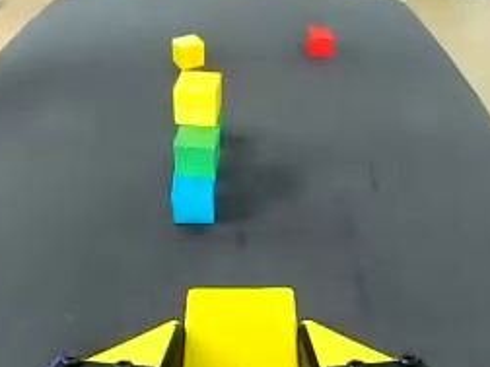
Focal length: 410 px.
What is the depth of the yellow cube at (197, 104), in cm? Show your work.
True span ≈ 4.1 cm
Edges: (197, 70), (197, 125)
Apparent span = 125 − 70 = 55 px
Distance from the camera = focal length × true span / apparent span = 410 × 4.1 / 55 = 30.6 cm
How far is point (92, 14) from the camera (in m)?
0.606
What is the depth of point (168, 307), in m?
0.253
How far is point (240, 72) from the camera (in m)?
0.474
